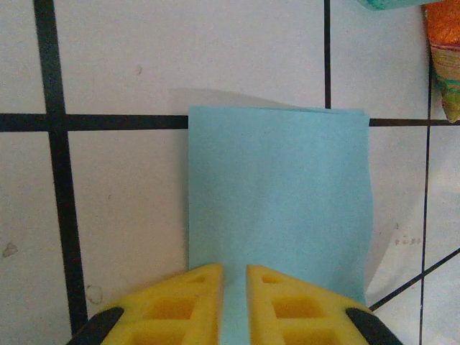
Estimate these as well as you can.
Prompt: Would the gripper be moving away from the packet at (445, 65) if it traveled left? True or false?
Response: True

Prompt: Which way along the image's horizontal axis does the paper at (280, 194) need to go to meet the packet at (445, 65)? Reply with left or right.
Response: Right

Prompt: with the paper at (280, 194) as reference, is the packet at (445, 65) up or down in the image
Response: Up

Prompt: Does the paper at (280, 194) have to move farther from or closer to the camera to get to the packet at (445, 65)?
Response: Farther

